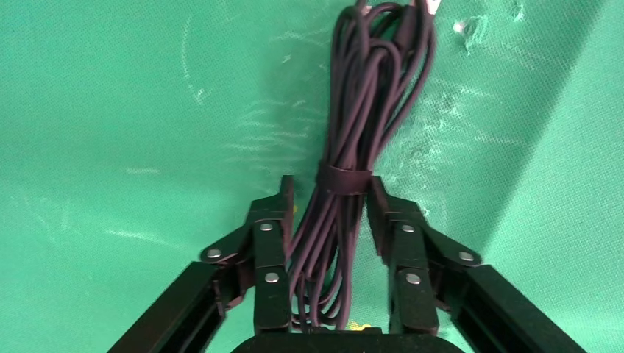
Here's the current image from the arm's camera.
**Could you estimate how far the spot at pixel (94,210) is from the camera?**
It's 187 mm away.

**Estimate depth: the spot at pixel (359,265).**
184 mm.

**The spot at pixel (609,299) and the spot at pixel (266,249): which is further from the camera?**
The more distant is the spot at pixel (609,299).

**Quick one: depth of the spot at pixel (248,153)?**
Somewhere near 172 mm.

**How far away does the spot at pixel (388,189) sit from the point where this was shot?**
The depth is 171 mm.

